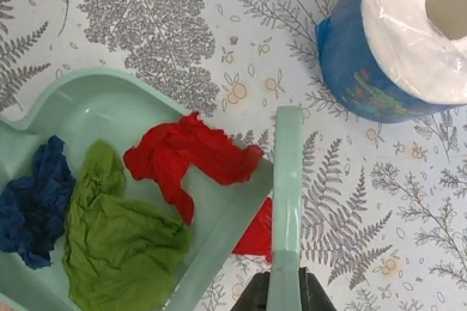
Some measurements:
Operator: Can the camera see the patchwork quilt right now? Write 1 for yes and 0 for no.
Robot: 0
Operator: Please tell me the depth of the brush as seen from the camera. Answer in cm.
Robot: 15.4 cm.
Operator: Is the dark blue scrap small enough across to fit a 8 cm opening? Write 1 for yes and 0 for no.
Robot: 1
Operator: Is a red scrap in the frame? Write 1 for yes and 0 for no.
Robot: 1
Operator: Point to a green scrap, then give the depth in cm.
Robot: x=123, y=241, 25.1 cm
